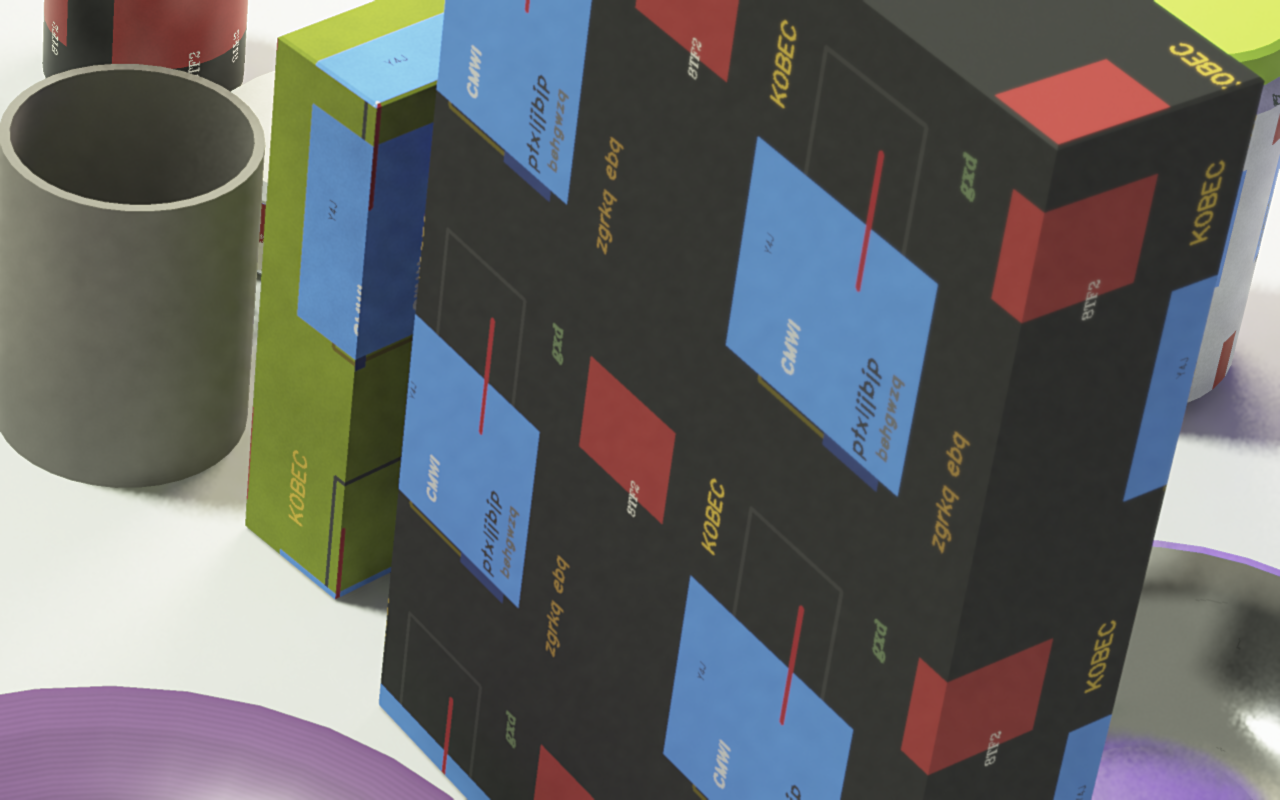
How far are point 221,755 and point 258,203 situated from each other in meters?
0.172

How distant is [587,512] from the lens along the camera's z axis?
97.9 cm

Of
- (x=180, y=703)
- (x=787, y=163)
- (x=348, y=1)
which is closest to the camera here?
(x=787, y=163)

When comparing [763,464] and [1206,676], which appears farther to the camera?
[1206,676]

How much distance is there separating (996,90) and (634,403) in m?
0.171

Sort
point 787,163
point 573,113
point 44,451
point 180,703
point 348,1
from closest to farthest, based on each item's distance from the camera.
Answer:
point 787,163, point 573,113, point 180,703, point 44,451, point 348,1

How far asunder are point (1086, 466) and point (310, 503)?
32.3 centimetres

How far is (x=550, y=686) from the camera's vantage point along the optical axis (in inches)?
40.12

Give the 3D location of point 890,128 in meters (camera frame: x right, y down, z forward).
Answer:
(0.052, -0.056, 0.835)

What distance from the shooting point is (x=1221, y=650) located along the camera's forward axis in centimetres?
113.0

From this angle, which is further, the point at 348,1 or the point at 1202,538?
the point at 348,1

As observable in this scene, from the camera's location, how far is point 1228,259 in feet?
3.984

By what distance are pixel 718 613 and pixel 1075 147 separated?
19.1 centimetres

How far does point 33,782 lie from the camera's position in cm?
104.4

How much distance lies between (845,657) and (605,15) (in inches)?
6.09

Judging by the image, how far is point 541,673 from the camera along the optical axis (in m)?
1.021

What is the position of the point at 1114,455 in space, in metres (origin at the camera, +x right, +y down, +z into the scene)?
(0.102, 0.012, 0.866)

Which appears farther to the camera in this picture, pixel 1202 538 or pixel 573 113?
pixel 1202 538

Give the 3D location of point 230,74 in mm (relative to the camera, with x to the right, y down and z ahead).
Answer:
(-134, -106, 1314)

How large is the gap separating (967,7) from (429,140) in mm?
257

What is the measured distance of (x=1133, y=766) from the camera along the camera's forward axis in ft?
3.637

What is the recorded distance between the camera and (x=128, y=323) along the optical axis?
44.41 inches

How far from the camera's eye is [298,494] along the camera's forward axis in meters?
1.127
